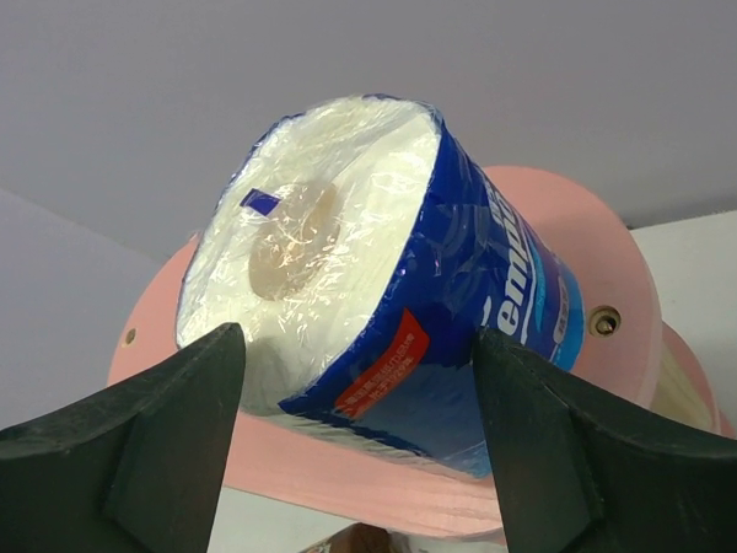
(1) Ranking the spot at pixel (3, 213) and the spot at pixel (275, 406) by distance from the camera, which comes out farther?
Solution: the spot at pixel (3, 213)
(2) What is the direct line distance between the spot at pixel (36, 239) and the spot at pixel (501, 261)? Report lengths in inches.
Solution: approx. 30.0 inches
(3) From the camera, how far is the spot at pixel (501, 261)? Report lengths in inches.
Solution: approx. 5.8 inches
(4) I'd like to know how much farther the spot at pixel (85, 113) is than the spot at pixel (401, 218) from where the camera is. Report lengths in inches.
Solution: approx. 16.8 inches
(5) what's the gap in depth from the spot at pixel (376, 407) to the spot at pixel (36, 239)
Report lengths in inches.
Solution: approx. 23.2 inches
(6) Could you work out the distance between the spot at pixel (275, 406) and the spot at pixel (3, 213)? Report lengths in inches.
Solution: approx. 29.1 inches
